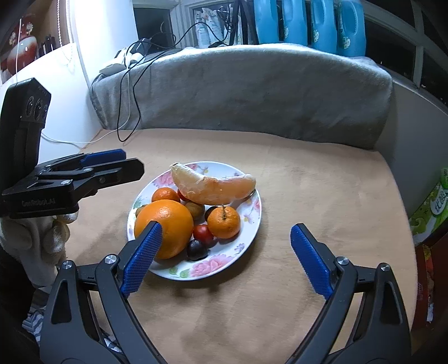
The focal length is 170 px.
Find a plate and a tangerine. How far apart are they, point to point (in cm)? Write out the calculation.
Plate: pixel (249, 224), depth: about 18.8 cm
Tangerine: pixel (224, 222), depth: about 17.5 cm
Difference across the image: about 2.9 cm
Depth difference = 18.8 - 17.5 = 1.3 cm
Total distance = sqrt(difference across the image^2 + depth difference^2) = sqrt(2.9^2 + 1.3^2) = 3.2 cm
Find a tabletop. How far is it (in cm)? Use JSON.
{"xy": [321, 182], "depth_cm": 24.6}
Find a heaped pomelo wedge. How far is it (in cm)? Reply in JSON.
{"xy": [215, 186], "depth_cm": 20.7}
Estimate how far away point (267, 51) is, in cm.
23.8
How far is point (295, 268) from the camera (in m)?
0.161
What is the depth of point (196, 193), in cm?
20.9
